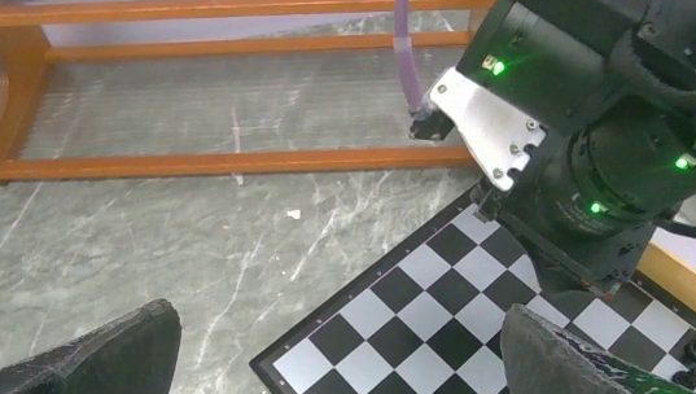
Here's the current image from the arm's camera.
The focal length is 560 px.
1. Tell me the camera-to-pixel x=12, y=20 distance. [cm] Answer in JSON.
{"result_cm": 45.2}
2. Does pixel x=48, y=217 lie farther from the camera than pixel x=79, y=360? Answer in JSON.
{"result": true}
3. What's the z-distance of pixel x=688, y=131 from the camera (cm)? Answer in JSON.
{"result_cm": 21.6}
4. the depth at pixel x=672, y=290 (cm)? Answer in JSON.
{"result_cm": 42.6}
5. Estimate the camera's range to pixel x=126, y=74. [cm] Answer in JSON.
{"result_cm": 64.5}
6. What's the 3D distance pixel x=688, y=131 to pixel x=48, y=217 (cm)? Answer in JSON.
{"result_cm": 52.1}
